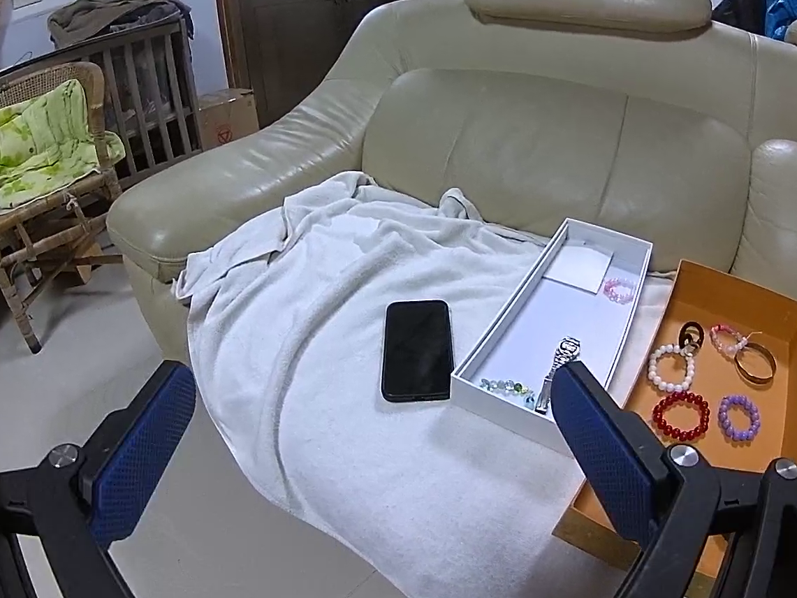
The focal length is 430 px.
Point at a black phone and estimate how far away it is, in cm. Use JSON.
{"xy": [418, 347], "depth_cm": 44.3}
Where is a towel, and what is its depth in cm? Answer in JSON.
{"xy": [316, 309], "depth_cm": 49.2}
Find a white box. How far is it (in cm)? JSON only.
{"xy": [510, 316], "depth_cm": 44.7}
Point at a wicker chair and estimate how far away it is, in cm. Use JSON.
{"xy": [29, 198], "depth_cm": 96.3}
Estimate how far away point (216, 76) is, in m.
2.42
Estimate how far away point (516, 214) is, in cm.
64.1
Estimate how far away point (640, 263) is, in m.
0.50
